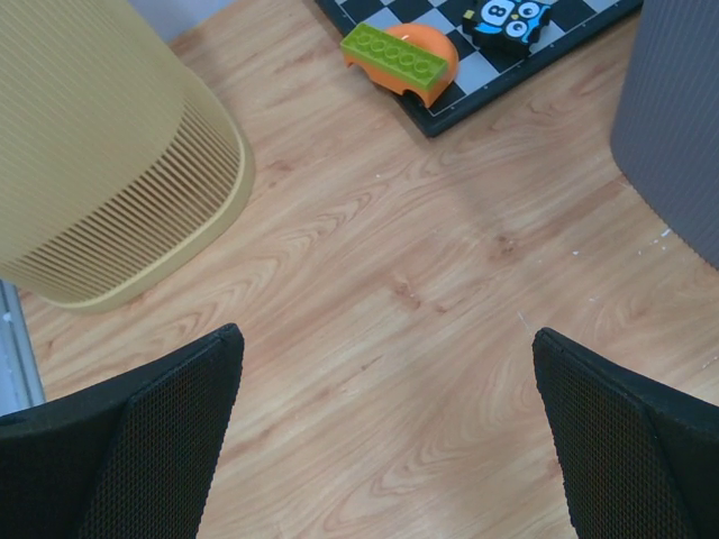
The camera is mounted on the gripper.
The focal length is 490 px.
distance camera the spot at pixel x=133, y=168
Measure in cm.

37.0 cm

What's the range from the camera to the spot at pixel x=199, y=312 (cm)?

44.1 cm

If you stretched a string from the spot at pixel x=285, y=301 straight to the spot at pixel x=507, y=301, how long would it be (cm)?

18.6 cm

what depth is the spot at pixel x=493, y=110 at
Measure in cm.

43.9 cm

Depth order question: does the spot at pixel x=217, y=46 come after the spot at pixel x=507, y=301 going away from the camera?

Yes

Q: distance between the spot at pixel x=217, y=46 and the spot at pixel x=199, y=312 (cm)?

30.9 cm

What's the distance to the spot at pixel x=285, y=301 from the camera position (cm)?

42.3 cm

